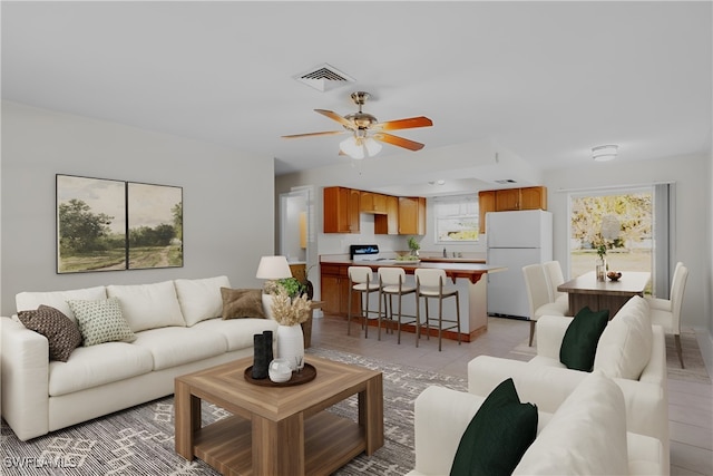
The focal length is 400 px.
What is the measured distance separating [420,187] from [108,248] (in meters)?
5.45

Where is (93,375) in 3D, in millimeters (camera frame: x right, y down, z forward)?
(-1732, 901, 2650)

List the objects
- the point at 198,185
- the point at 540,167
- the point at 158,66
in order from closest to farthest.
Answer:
the point at 158,66, the point at 198,185, the point at 540,167

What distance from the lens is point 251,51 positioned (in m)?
2.50

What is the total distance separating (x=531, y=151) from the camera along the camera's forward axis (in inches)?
205

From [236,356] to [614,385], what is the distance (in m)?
3.17

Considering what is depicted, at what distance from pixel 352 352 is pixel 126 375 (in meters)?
2.26

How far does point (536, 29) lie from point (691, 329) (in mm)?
5259

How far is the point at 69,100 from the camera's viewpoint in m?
3.37

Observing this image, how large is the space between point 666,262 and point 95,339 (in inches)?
270

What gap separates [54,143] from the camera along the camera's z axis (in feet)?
11.9

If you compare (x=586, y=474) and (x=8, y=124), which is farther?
(x=8, y=124)

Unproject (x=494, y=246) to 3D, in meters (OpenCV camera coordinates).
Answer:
(2.23, 0.14, 6.52)

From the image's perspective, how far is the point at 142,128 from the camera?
417cm

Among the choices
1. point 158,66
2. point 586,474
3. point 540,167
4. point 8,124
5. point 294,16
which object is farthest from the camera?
point 540,167

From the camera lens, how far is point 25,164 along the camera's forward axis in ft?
11.3

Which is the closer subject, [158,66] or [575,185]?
[158,66]

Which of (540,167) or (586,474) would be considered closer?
(586,474)

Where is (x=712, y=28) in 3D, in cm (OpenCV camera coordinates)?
(196, -116, 222)

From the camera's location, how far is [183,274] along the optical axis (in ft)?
14.9

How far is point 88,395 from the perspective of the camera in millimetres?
2676

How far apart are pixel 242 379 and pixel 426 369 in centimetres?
202

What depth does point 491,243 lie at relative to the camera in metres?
6.55
